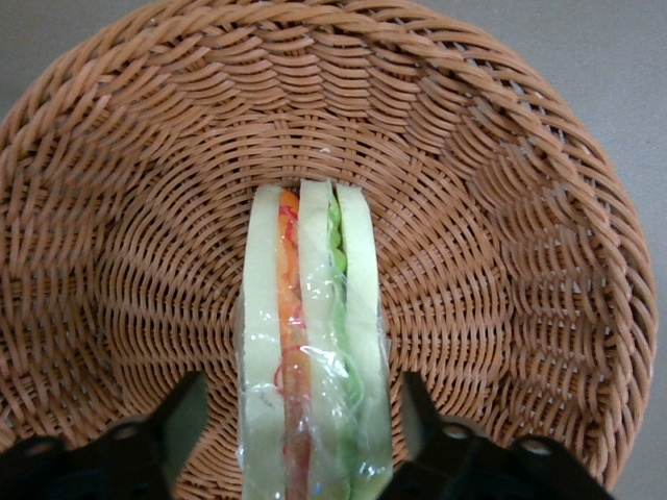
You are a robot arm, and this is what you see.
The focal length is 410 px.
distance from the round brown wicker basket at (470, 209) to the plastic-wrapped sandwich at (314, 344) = 10.2 cm
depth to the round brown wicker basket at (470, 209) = 18.9 cm
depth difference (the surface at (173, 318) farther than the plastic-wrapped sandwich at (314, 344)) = 7.4 cm
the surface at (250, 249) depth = 15.3 cm
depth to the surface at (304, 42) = 14.7 cm
